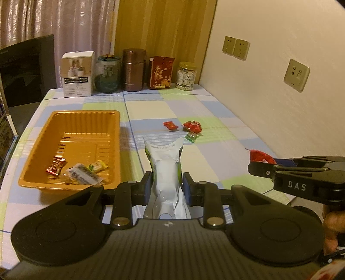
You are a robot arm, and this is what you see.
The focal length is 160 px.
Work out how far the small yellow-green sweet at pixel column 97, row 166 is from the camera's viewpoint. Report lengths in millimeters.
Approx. 344 millimeters.
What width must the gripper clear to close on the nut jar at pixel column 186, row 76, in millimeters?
Approx. 98 millimeters.
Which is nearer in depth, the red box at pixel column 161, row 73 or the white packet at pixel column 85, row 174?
The white packet.
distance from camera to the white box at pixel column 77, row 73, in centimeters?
Approx. 55 centimeters.
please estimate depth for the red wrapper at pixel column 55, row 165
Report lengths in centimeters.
Approx. 31 centimeters.
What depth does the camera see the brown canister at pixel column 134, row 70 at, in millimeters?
Approx. 671 millimeters.
